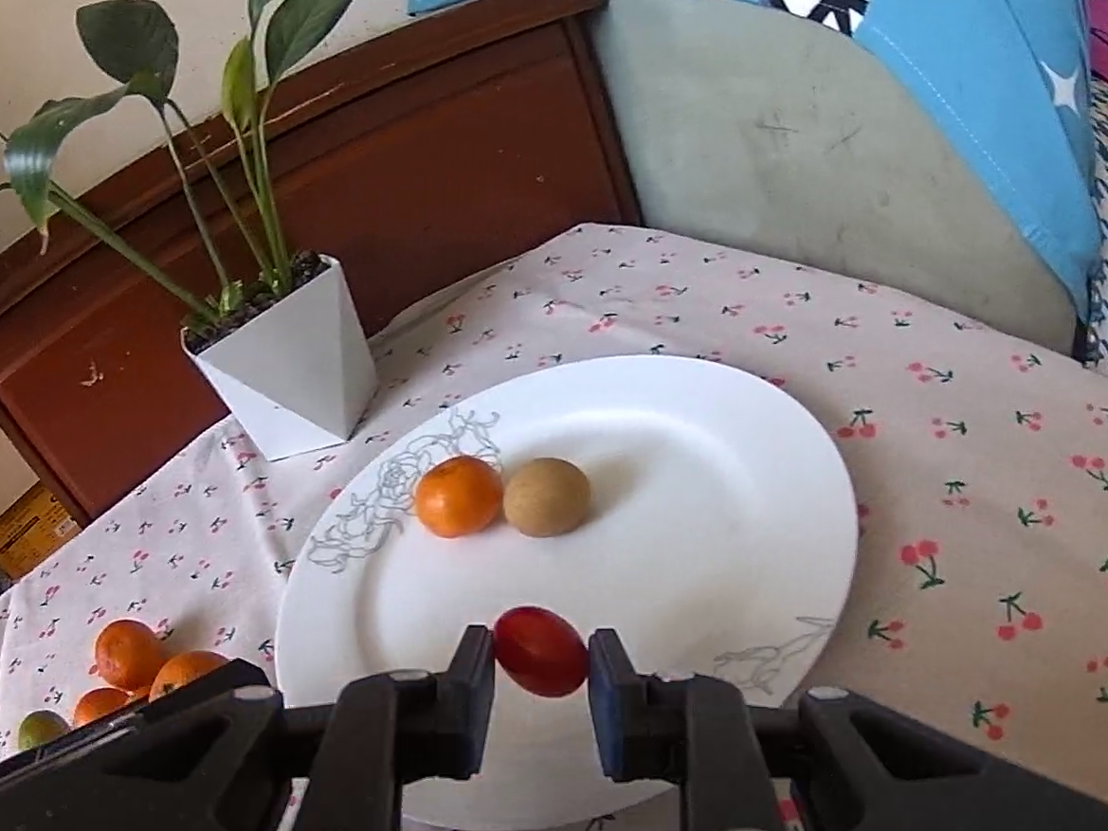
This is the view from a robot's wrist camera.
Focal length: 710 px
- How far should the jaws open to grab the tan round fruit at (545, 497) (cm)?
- My estimate is 3.0 centimetres.
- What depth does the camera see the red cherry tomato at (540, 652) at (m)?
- Approximately 0.131 metres.
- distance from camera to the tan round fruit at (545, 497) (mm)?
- I'd say 232 millimetres.
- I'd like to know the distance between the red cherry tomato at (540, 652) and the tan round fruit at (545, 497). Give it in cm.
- 10.5 centimetres
